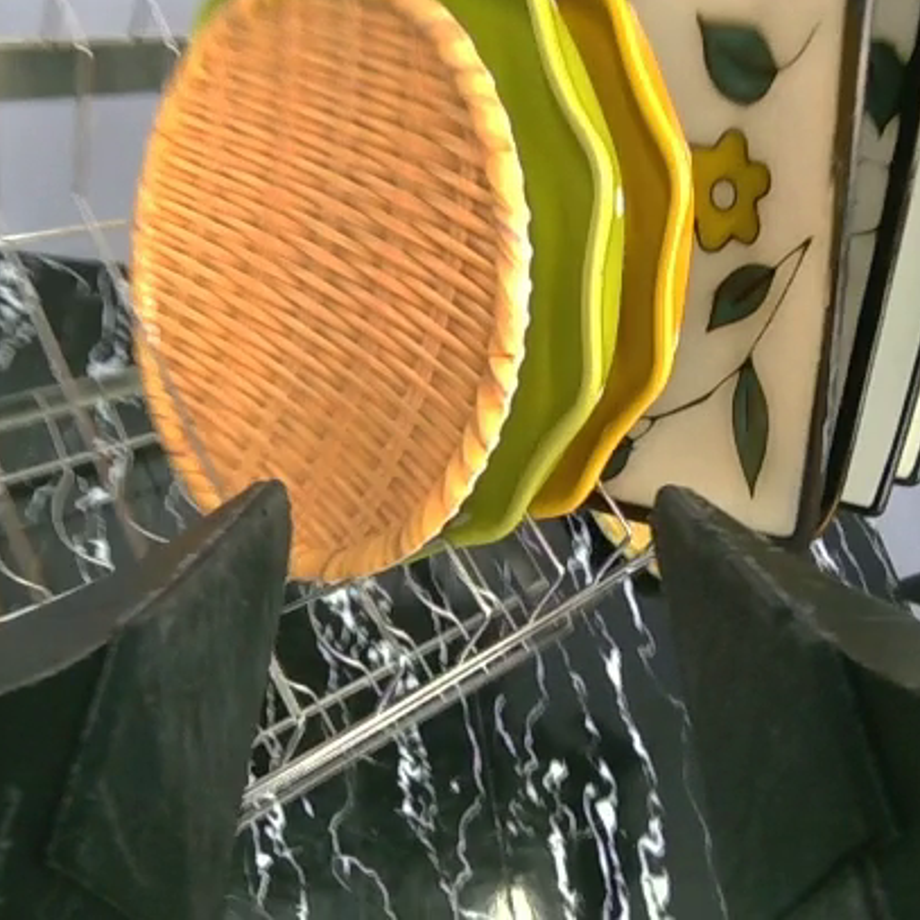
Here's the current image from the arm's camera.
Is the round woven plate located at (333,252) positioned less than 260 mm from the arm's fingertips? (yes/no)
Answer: Yes
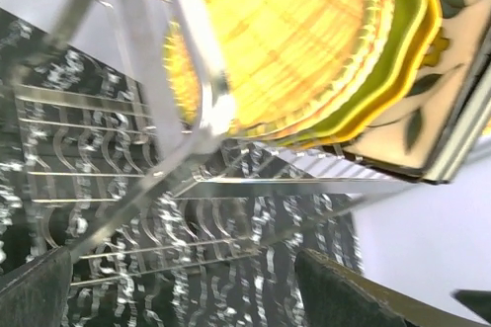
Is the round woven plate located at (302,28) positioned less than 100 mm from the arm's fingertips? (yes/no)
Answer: No
